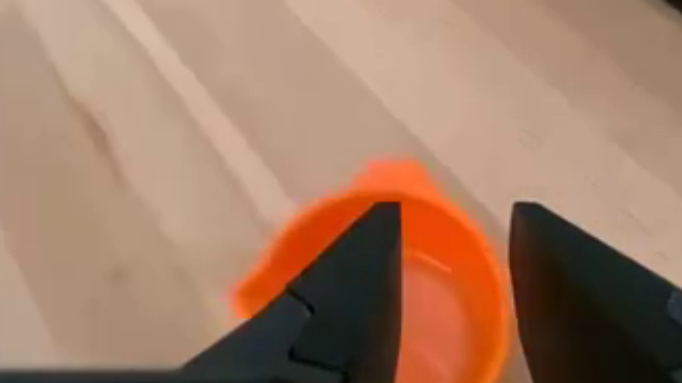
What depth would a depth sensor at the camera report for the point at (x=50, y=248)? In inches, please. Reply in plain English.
By my estimate, the point at (x=50, y=248) is 10.2 inches from the camera.
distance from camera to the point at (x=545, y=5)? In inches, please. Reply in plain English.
The camera sees the point at (x=545, y=5) at a depth of 9.3 inches.
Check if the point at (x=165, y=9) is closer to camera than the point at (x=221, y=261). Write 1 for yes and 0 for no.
0
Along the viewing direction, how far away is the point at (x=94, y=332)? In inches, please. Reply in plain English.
In camera coordinates, the point at (x=94, y=332) has a depth of 9.5 inches.
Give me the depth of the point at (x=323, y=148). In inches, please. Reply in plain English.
The point at (x=323, y=148) is at a depth of 9.6 inches.
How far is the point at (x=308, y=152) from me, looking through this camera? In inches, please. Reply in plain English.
The depth at the point at (x=308, y=152) is 9.6 inches.
